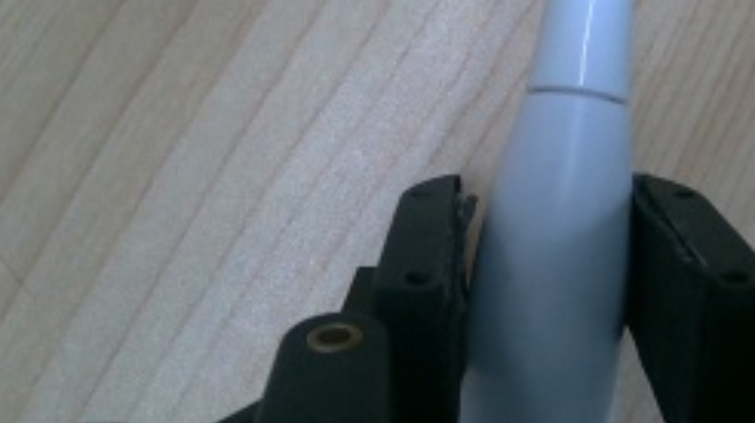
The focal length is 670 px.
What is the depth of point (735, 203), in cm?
11.5
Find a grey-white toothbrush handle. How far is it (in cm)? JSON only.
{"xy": [557, 271], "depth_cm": 8.7}
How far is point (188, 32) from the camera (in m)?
0.115
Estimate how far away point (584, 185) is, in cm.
8.8
